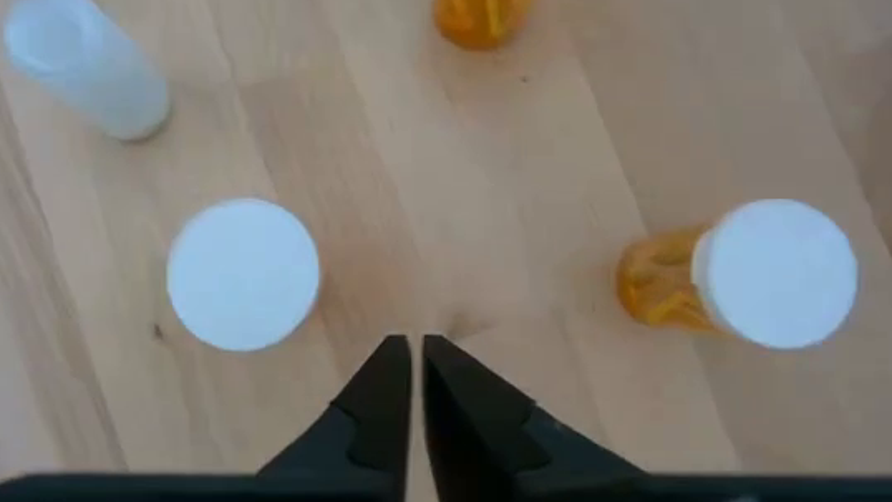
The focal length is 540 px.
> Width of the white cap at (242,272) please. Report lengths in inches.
1.7 inches
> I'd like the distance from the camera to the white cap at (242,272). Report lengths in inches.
6.1 inches
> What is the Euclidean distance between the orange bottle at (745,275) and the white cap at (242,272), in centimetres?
14.6 centimetres
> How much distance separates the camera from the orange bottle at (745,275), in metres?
0.157 metres
